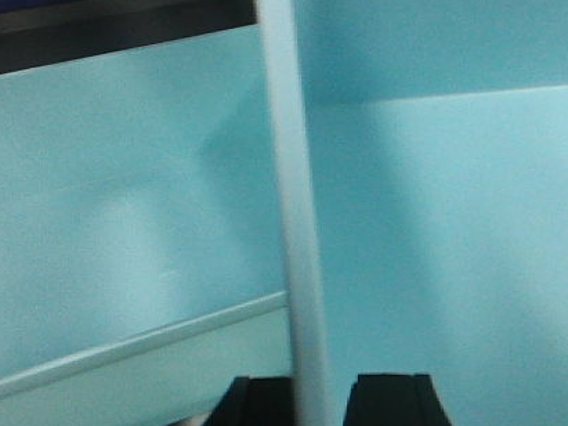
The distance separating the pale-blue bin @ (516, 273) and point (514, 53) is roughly 7.3 cm.
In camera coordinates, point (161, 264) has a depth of 45.9 cm.
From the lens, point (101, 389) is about 32.2 cm away.
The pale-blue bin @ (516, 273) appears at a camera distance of 20.1 cm.
